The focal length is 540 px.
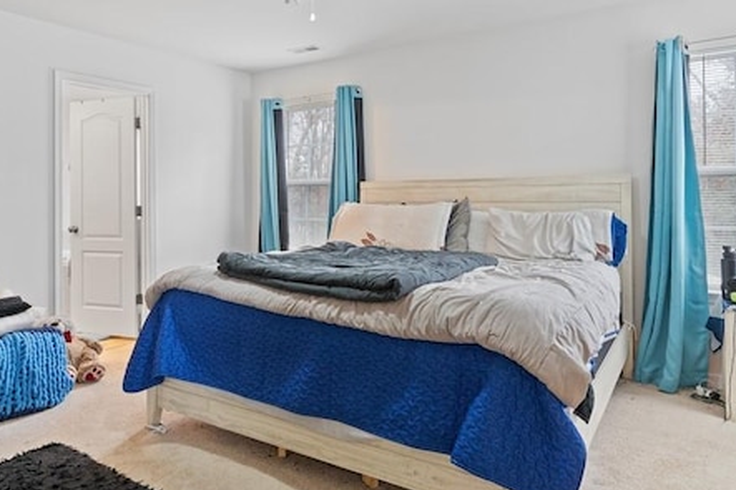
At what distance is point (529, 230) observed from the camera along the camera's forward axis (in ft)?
10.8

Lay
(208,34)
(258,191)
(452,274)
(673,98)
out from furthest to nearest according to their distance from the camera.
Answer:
(258,191) → (208,34) → (673,98) → (452,274)

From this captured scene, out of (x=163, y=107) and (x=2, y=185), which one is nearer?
(x=2, y=185)

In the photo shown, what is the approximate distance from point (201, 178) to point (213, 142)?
1.18ft

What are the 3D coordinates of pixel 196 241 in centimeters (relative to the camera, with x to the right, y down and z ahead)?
(-150, -3, 461)

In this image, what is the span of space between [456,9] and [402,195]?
1355 mm

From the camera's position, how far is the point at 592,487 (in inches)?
83.5

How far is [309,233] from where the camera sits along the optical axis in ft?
15.9

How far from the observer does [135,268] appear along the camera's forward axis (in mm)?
4198

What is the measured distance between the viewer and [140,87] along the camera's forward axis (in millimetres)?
4020

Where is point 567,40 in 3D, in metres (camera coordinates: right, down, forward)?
(1.31, -1.35, 3.58)

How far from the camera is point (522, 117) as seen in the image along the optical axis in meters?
3.76

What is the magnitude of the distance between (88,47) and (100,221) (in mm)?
1386

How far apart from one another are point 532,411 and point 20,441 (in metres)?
2.24

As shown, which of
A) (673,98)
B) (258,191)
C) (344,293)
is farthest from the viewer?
(258,191)

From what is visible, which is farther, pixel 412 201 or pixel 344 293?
pixel 412 201

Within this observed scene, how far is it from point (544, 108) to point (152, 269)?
10.4ft

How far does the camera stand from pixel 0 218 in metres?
3.25

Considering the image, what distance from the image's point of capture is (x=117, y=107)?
13.8ft

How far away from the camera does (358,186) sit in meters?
4.36

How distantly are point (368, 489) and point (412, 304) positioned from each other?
76 centimetres

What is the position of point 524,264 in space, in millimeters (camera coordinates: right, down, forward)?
(832, 102, 2955)

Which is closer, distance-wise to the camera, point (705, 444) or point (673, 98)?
point (705, 444)
